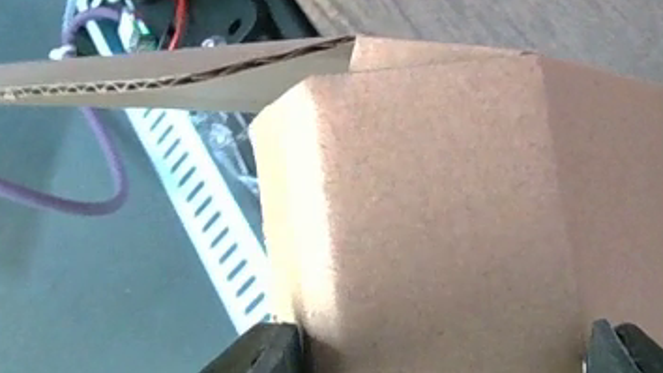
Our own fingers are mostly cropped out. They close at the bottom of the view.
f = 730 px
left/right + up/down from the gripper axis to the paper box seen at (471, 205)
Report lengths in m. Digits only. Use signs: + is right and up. (0.003, 0.020)
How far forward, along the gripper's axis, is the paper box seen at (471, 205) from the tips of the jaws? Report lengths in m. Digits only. 0.007
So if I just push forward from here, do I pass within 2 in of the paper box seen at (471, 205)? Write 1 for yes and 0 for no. 1
